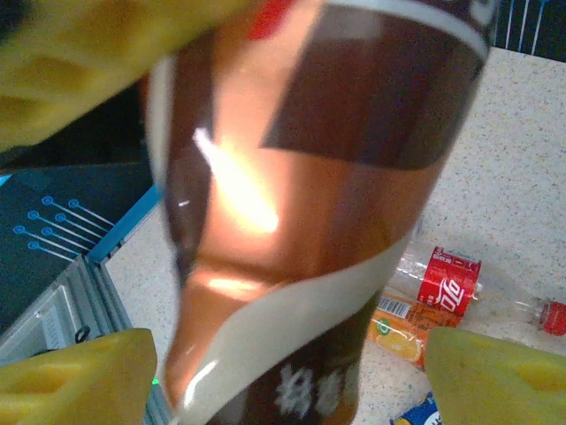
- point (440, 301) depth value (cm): 34.1
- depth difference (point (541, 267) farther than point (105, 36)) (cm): 31.6
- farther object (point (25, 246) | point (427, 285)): point (25, 246)
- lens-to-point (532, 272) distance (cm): 36.2
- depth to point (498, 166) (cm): 42.8
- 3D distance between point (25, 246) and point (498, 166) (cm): 79.7
